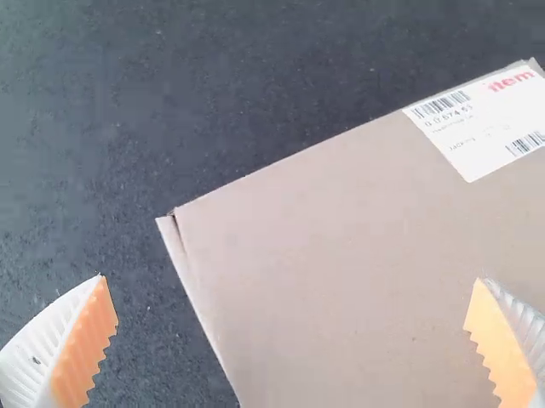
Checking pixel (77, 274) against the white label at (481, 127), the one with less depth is the white label at (481, 127).
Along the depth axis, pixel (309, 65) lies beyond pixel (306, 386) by 13 cm.
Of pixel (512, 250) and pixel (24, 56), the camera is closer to pixel (512, 250).
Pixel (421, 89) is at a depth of 27 cm.
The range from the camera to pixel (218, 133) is 27 cm.
